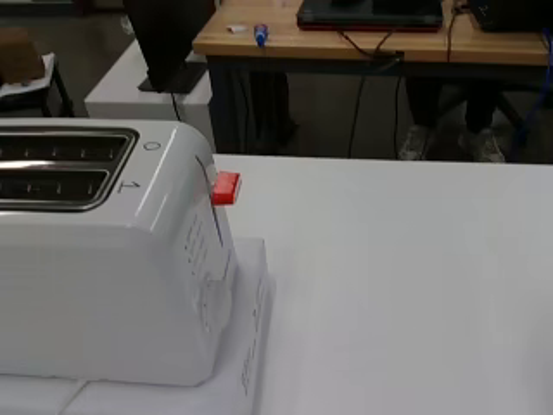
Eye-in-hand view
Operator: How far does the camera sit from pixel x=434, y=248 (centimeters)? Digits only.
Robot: 64.0
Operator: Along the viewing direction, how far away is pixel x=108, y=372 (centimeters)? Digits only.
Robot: 44.9
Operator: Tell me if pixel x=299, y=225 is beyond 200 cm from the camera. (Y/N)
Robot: N
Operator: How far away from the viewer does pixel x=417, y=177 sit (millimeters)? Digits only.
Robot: 743
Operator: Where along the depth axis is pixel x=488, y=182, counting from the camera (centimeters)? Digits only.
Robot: 72.7
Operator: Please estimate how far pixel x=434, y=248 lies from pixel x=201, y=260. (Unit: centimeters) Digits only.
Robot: 32.7
